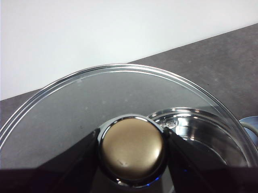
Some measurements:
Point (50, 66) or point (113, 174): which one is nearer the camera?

point (113, 174)

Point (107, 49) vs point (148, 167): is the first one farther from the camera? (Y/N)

Y

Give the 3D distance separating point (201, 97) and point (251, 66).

662 mm

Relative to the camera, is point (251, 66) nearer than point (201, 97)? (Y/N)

N

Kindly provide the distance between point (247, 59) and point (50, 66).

794 mm

